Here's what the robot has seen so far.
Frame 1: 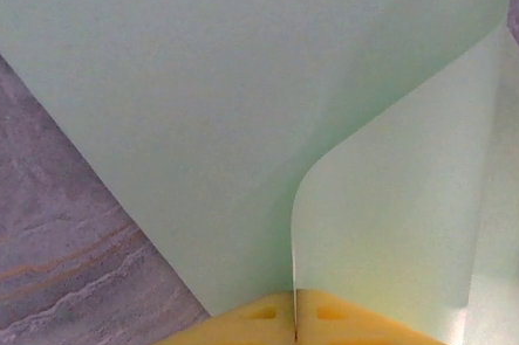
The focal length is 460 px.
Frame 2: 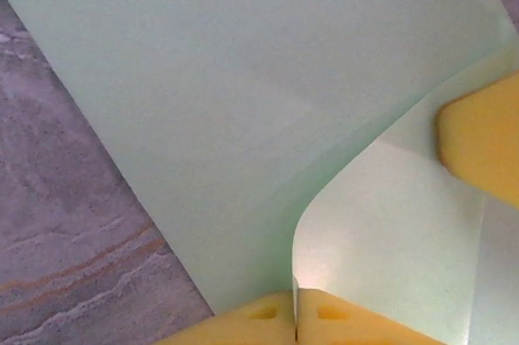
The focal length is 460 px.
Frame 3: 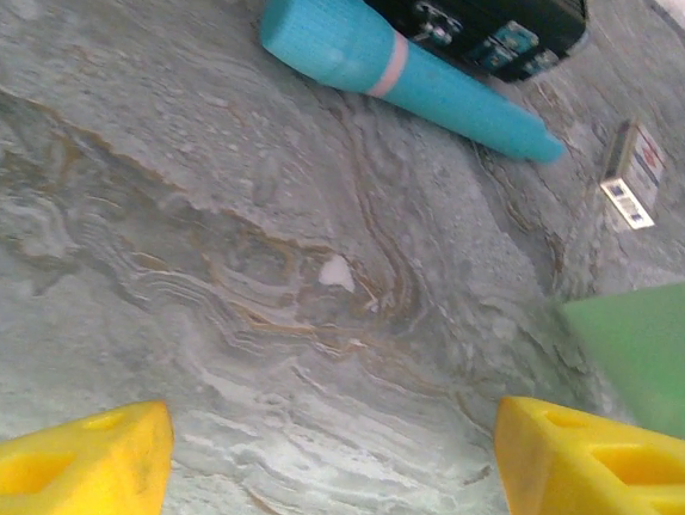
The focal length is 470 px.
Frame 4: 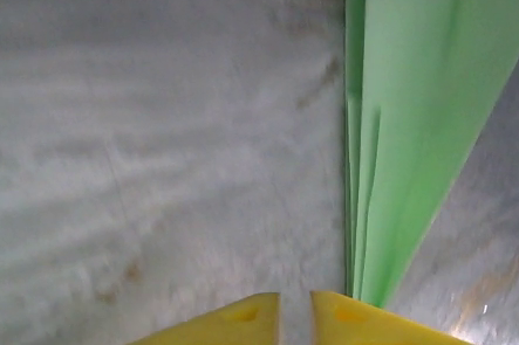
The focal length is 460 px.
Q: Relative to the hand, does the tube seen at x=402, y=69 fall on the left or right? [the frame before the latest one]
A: Right.
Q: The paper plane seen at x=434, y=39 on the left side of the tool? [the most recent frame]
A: No.
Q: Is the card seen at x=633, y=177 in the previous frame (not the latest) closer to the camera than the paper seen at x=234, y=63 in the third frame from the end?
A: No.
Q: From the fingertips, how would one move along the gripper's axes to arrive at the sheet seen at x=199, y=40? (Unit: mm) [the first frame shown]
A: 20mm left, 50mm up and 26mm forward.
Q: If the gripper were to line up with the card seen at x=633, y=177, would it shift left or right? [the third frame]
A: Right.
